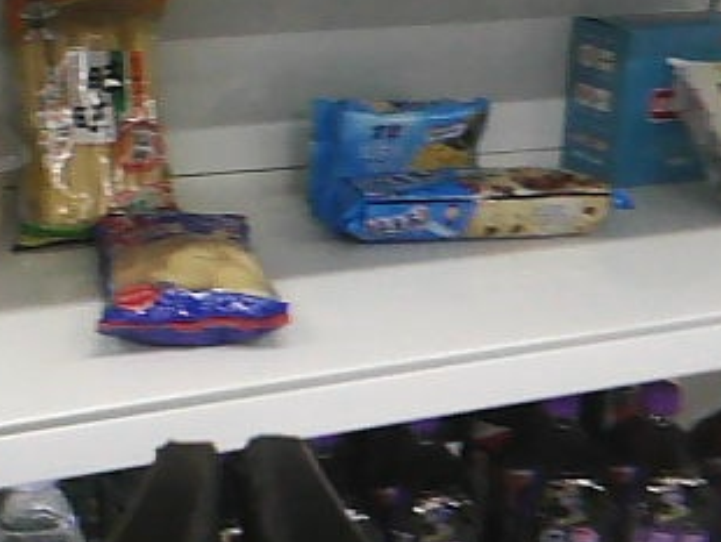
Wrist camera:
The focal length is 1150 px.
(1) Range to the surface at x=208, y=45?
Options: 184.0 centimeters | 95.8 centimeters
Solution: 95.8 centimeters
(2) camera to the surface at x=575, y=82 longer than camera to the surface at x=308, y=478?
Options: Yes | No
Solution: Yes
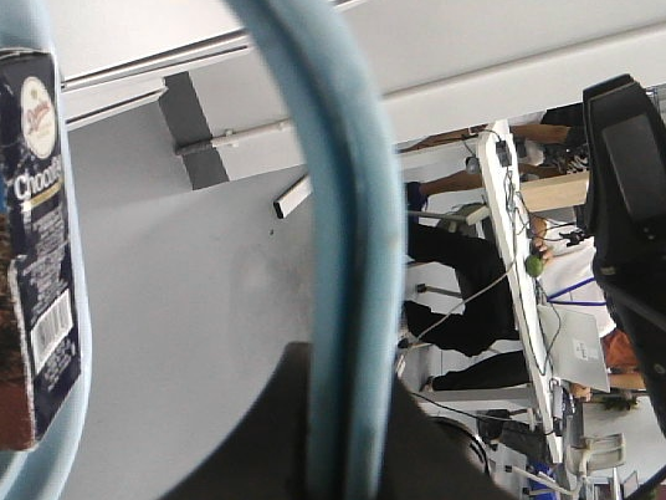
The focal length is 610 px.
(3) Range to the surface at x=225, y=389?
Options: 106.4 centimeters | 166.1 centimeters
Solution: 166.1 centimeters
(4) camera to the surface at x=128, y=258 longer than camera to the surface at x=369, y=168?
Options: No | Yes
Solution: Yes
